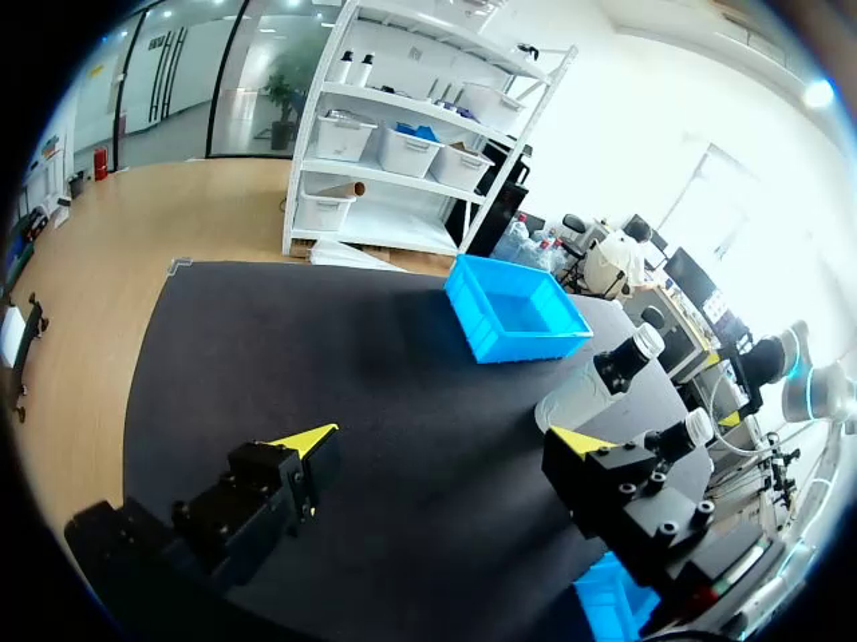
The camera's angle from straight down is 48°.
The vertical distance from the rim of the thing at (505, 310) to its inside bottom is 6.7 centimeters.
